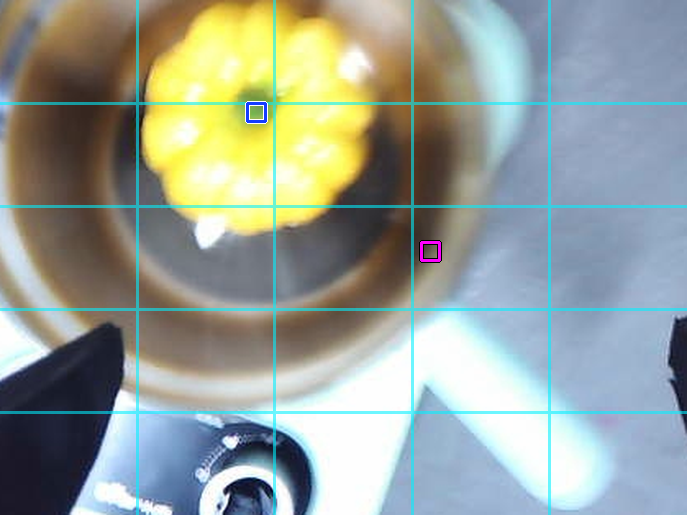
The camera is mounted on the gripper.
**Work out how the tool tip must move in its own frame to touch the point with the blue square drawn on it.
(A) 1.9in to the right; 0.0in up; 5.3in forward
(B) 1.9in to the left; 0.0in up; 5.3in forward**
(B) 1.9in to the left; 0.0in up; 5.3in forward

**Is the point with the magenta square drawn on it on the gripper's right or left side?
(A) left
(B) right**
(B) right

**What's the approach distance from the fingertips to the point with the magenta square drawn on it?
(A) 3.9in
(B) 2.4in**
(A) 3.9in

